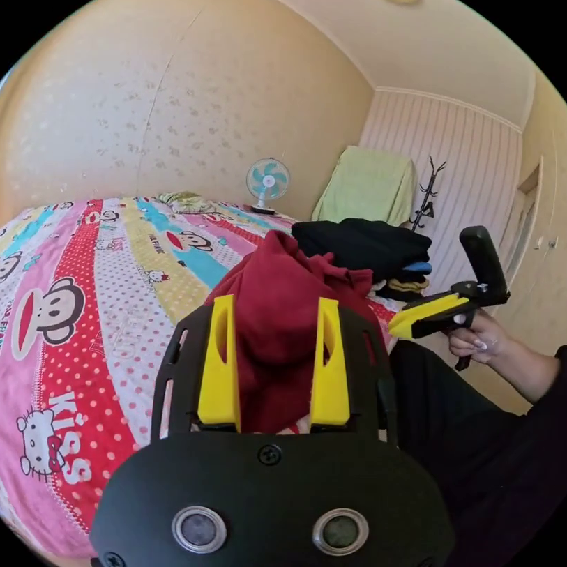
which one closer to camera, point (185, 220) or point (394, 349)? point (394, 349)
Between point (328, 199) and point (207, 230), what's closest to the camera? point (207, 230)
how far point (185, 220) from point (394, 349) 1.129 m
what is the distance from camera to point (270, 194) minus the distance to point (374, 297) 1.065 m
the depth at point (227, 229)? 1.008 m
